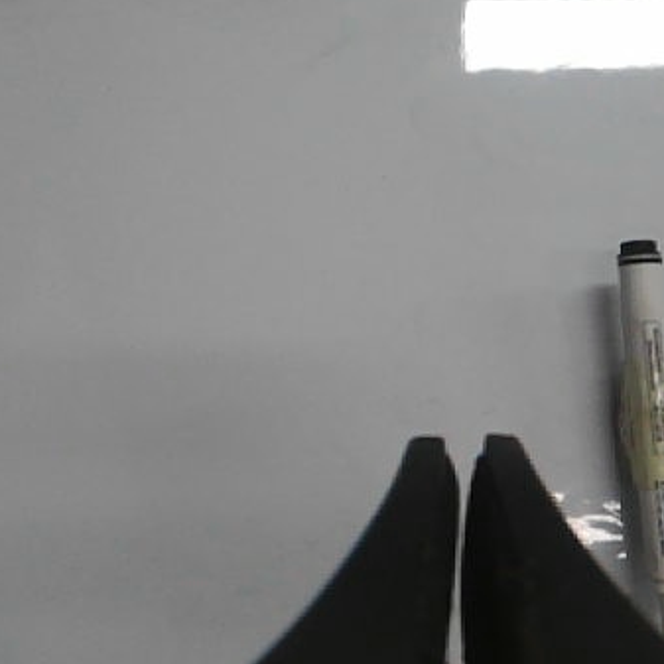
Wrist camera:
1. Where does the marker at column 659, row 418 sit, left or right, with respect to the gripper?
Should be right.
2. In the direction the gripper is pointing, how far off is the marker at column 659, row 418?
18.1cm forward.
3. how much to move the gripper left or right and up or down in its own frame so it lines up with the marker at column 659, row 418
You'd move 6.8cm right and 9.9cm down.
